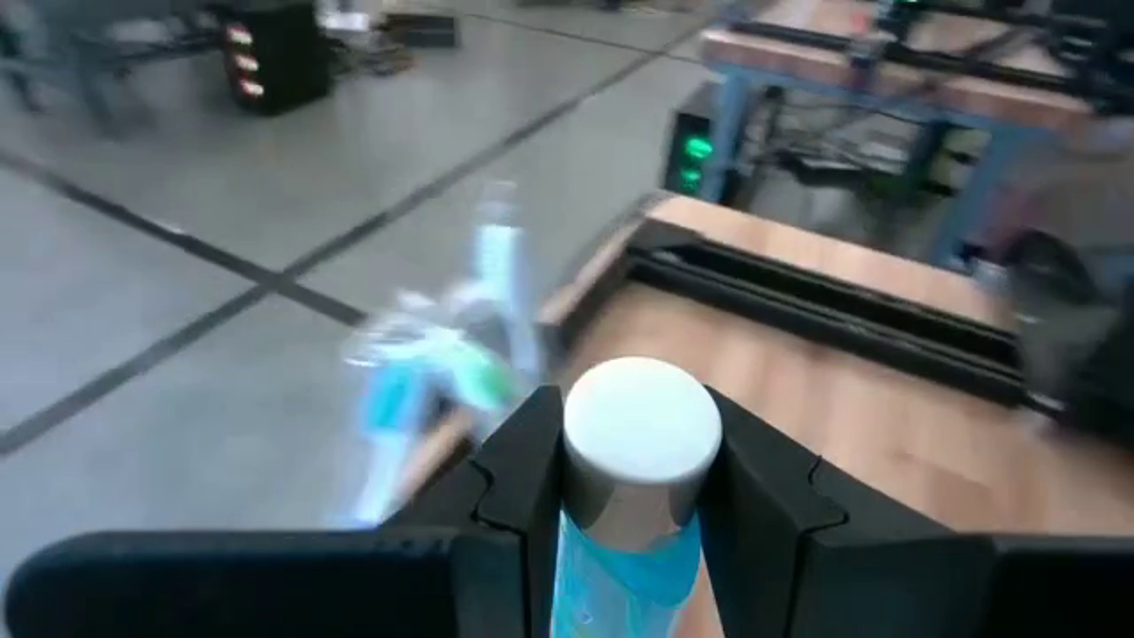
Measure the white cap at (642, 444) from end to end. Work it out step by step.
Actual size ≈ 2.8 cm
Opposite edges: (642, 358), (642, 550)
Size in pixels = 550 - 358 = 192 px
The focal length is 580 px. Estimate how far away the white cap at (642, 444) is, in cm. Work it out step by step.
Depth = focal length × actual size / size in pixels = 580 × 2.8 / 192 = 8.5 cm
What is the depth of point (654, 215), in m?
0.572
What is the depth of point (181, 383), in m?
1.428
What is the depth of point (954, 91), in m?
1.144
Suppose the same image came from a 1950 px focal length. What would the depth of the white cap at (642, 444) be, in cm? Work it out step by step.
Depth = focal length × actual size / size in pixels = 1950 × 2.8 / 192 = 28.4 cm
